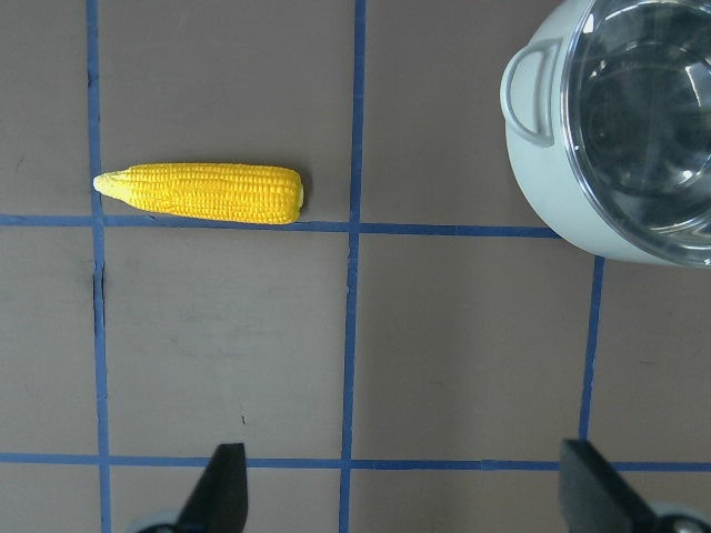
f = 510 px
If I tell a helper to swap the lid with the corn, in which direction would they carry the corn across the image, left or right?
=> right
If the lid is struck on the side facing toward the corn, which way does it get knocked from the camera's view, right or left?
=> right
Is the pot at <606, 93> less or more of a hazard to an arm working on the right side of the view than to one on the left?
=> more
